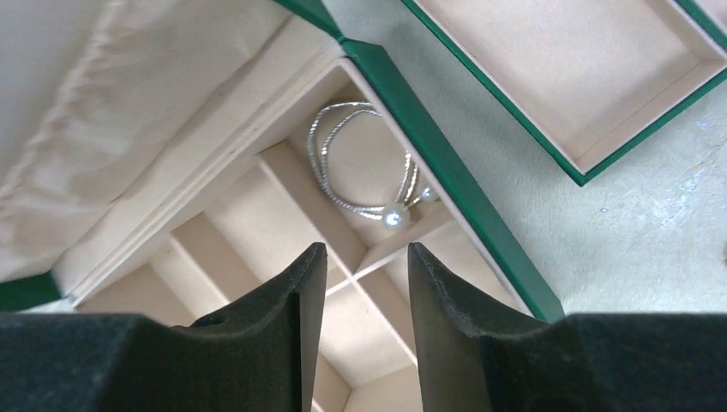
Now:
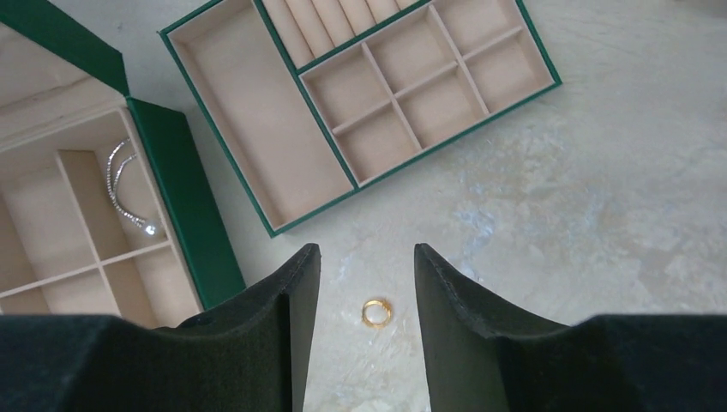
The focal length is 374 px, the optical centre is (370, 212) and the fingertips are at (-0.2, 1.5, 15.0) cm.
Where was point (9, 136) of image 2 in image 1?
[213, 153]
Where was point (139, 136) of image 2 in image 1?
[372, 89]
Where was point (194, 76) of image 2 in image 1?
out of view
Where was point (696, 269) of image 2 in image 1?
out of view
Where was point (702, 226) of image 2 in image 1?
out of view
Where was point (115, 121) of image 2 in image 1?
[331, 82]
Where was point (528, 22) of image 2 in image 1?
out of view
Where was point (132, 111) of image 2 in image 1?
[353, 58]
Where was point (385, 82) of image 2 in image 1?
out of view
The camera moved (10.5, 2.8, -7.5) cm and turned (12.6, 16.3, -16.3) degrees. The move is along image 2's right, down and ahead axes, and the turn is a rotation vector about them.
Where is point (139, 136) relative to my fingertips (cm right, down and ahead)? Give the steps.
In image 1: (372, 89)
Lens distortion: small
With the camera's turn undone = (372, 89) rotated by (-12.6, -16.3, 16.3) degrees = (289, 163)
Disparity in x = 289 - 139 = 150 px
Pixels from centre = 289 - 370 = -81 px
Depth = (focal length * move right - pixels from centre * move ahead) / disparity = (374 * 10.5 - (-81) * (-7.5)) / 150 = (3927 - 607.5) / 150 = 3319.5 / 150 = 22.1 cm
Right of the camera ~ -13.8 cm
Down from the camera ~ -4.5 cm
From the fingertips = (right, down, depth) - fingertips = (-13.8, -4.5, 22.1) - (-0.2, 1.5, 15.0) = (-13.6, -6.0, 7.1) cm
If I closed now, would that point be between the fingertips? no
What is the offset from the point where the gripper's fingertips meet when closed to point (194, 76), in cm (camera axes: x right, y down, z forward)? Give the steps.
In image 1: out of view, so can't triangulate
Depth by eye ~ 25.2 cm
Right of the camera = (x - centre x) * depth / focal length = (194 - 370) * 25.2 / 374 = -11.9 cm
Down from the camera = (y - centre y) * depth / focal length = (76 - 212) * 25.2 / 374 = -9.2 cm
From the fingertips = (right, down, depth) - fingertips = (-11.9, -9.2, 25.2) - (-0.2, 1.5, 15.0) = (-11.7, -10.7, 10.2) cm
If I closed now, would that point be between the fingertips? no
